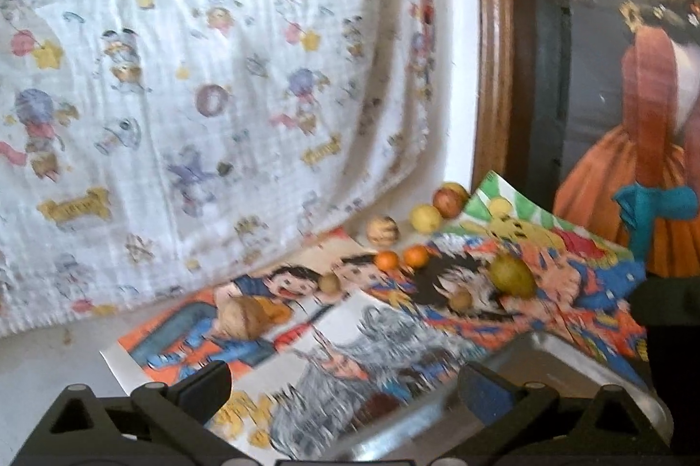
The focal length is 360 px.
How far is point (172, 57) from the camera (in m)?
0.270
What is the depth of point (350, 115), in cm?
46.4
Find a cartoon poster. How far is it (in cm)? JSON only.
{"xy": [364, 361], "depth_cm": 34.3}
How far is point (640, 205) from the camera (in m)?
0.669
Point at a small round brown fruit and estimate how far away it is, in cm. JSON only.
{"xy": [447, 200], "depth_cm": 69.8}
